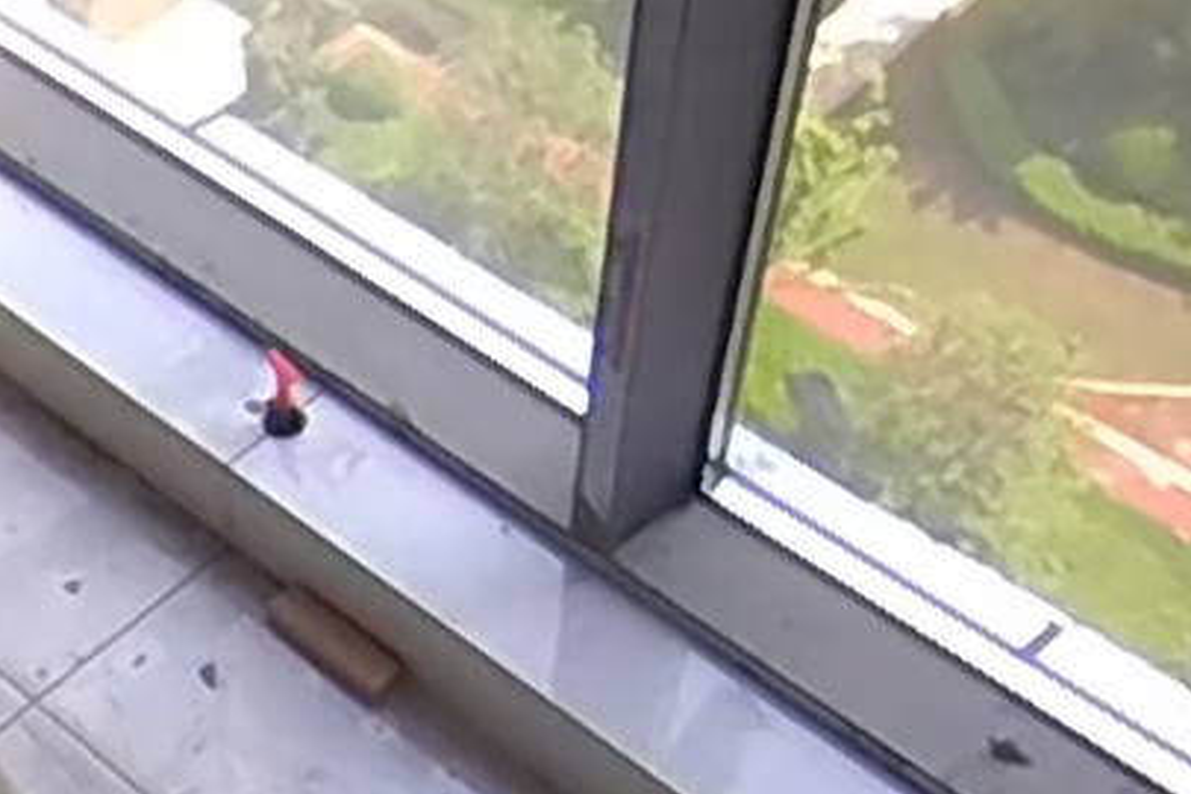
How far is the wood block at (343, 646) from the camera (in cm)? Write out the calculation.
Opposite edges: (270, 597), (394, 694)
Real span ≈ 11.1 cm
Span in pixels = √((394 - 270)² + (694 - 597)²) = 157 px
Focal length ≈ 1930 px
Distance from the camera = focal length × real span / span in pixels = 1930 × 11.1 / 157 = 136.5 cm
